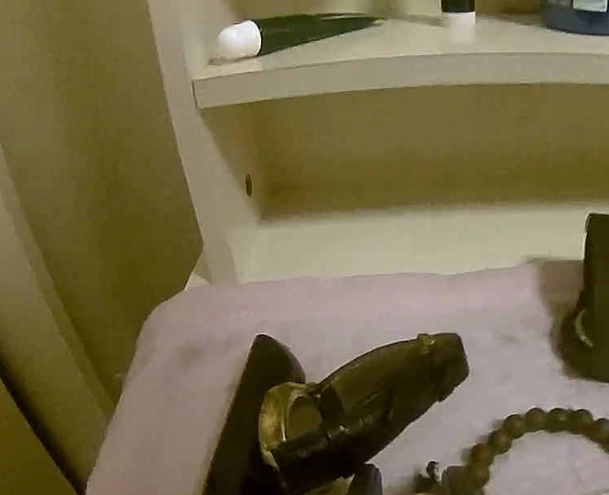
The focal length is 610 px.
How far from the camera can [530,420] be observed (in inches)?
6.93

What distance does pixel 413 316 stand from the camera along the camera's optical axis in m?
0.231

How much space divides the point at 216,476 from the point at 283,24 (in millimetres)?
182

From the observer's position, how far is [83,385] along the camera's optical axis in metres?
0.414

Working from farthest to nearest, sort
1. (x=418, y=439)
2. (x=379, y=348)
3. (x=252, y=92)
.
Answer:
(x=252, y=92)
(x=379, y=348)
(x=418, y=439)

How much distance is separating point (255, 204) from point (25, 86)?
165 millimetres

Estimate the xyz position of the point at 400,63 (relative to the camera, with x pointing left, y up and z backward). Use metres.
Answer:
(-0.034, 0.071, -0.223)

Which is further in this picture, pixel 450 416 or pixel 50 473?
pixel 50 473

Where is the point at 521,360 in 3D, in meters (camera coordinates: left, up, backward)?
(-0.076, -0.039, -0.202)

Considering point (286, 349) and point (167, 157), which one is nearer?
point (286, 349)

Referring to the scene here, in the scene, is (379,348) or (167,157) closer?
(379,348)

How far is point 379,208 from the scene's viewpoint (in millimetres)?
319

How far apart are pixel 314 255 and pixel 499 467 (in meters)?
0.150

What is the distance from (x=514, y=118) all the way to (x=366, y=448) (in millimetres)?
219

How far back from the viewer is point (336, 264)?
0.281 m

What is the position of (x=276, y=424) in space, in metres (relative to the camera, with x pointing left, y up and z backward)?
(0.009, -0.049, -0.164)

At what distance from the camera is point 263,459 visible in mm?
163

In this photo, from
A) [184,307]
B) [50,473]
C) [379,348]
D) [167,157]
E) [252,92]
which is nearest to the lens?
[379,348]

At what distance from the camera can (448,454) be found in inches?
6.82

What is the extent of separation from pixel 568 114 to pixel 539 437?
0.664ft

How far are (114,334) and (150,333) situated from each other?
20.7 centimetres

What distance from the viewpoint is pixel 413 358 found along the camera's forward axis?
0.189 meters

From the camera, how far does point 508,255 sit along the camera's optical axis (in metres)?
0.268
